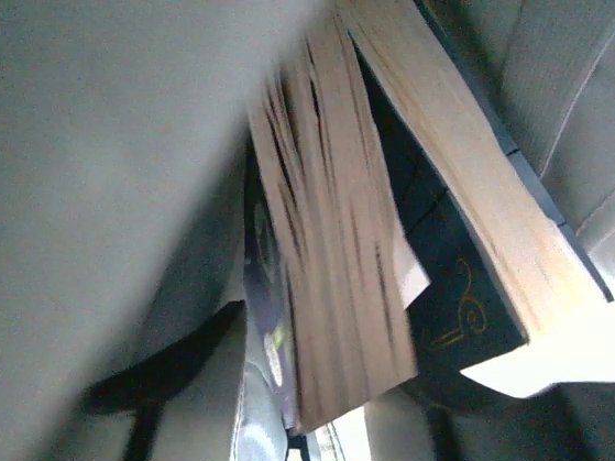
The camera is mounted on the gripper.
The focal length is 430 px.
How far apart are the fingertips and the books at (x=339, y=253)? 6.2 cm
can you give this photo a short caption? books tucked in a grey space
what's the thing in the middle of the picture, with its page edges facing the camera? a book
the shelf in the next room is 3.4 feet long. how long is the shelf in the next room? the shelf in the next room is 3.4 feet long.
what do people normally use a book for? reading
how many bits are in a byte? eight bits
